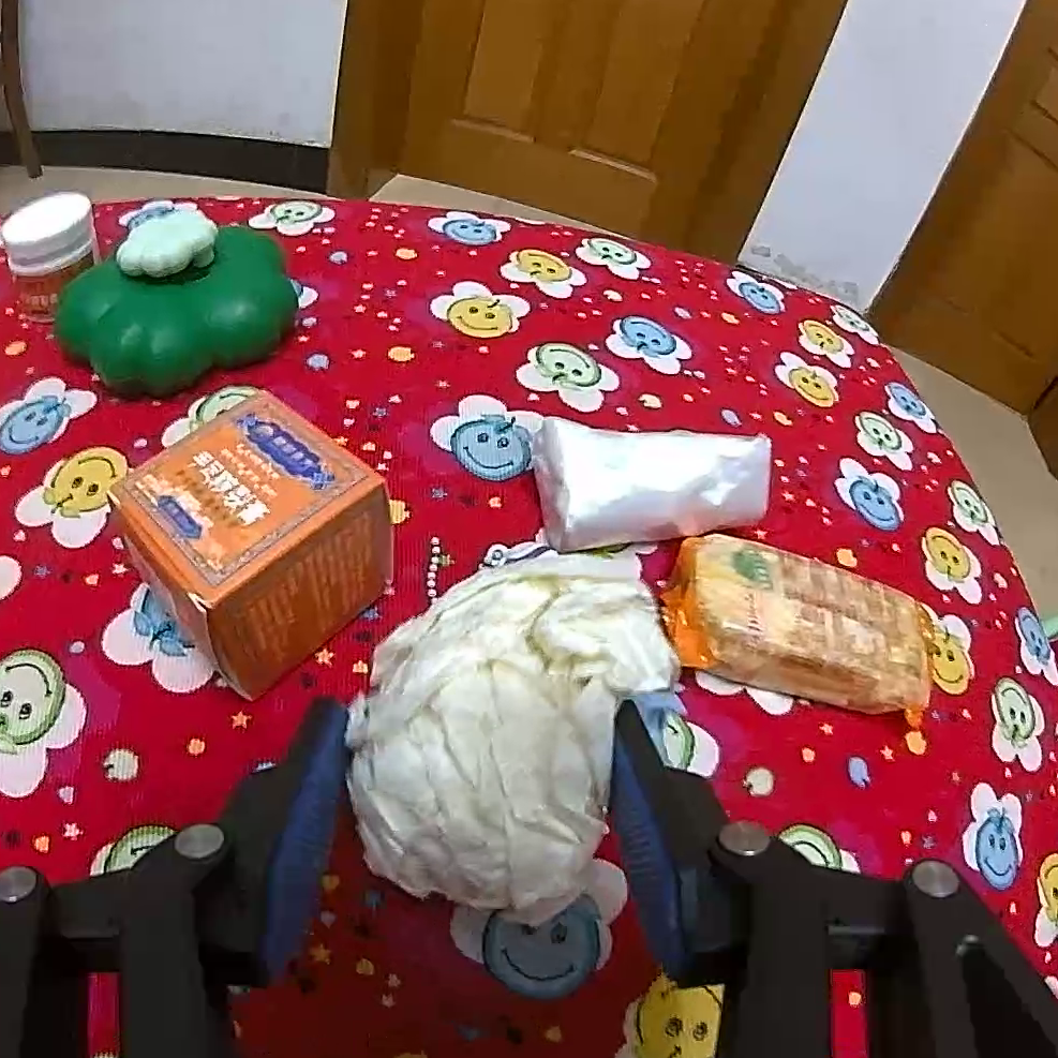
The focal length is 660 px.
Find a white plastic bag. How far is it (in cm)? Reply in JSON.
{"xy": [646, 479], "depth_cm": 18.3}
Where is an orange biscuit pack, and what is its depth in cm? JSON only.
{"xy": [800, 625], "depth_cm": 16.5}
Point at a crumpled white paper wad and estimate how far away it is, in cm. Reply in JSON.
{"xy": [501, 727], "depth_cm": 9.9}
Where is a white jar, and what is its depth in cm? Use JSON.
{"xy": [51, 250], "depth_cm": 19.6}
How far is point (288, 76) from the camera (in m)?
1.194
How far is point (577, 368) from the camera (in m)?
0.245
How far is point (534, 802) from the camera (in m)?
0.096
